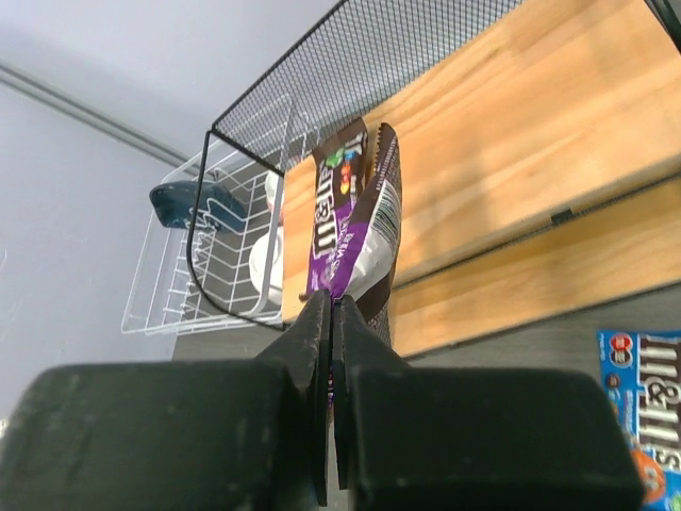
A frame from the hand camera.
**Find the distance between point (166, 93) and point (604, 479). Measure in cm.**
82

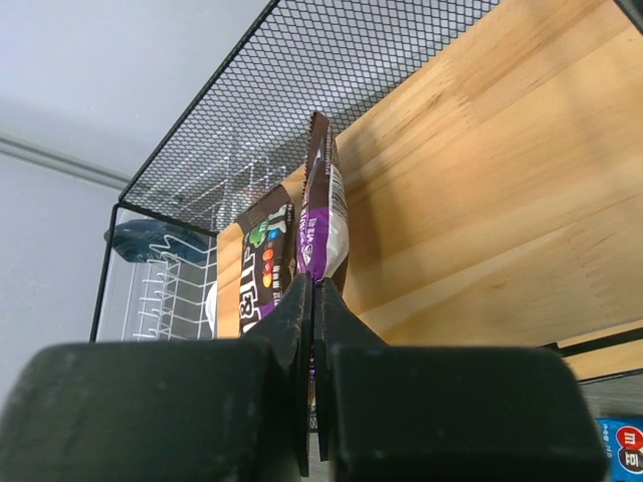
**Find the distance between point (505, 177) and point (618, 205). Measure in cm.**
4

